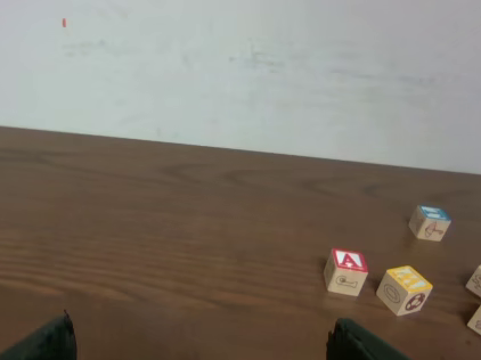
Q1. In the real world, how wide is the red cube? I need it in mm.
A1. Approximately 37 mm.

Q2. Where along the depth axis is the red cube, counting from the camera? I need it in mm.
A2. Approximately 336 mm.

